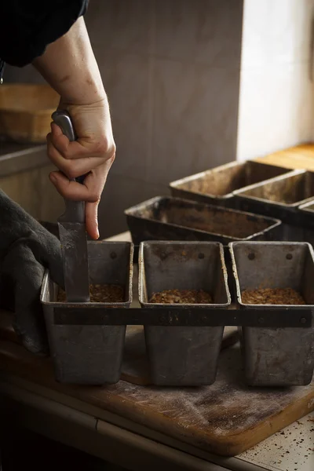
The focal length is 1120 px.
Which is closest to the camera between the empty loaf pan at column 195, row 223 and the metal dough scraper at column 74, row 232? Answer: the metal dough scraper
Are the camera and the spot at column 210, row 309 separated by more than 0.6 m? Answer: Yes
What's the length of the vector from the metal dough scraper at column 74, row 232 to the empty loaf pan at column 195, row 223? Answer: Just about 0.57 m.
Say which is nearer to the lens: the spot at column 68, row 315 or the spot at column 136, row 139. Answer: It's the spot at column 68, row 315.
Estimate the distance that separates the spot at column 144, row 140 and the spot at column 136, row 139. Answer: Roughly 0.02 m.
